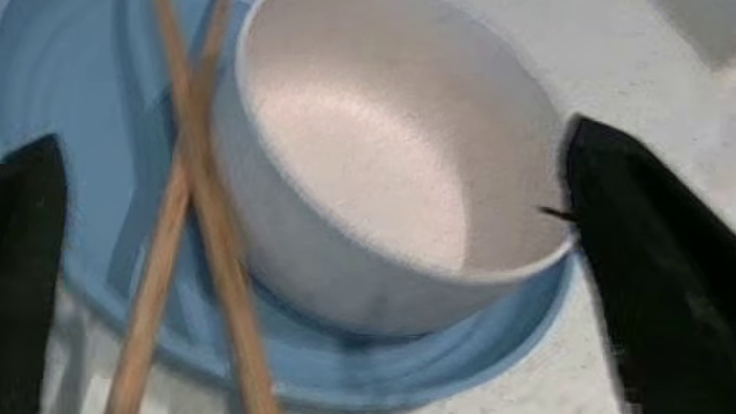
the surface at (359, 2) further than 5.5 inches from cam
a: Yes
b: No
a
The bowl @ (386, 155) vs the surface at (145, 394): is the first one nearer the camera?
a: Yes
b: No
b
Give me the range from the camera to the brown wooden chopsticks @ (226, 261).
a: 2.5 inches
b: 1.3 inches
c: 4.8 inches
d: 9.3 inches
d
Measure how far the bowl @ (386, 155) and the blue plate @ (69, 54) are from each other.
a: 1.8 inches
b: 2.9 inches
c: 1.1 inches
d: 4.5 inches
d
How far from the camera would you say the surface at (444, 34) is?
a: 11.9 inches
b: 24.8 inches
a
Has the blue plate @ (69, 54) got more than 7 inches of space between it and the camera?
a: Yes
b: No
a
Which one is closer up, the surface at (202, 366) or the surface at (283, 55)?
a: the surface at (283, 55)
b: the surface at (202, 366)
b
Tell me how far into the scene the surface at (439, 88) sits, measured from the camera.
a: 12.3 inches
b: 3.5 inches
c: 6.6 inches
a
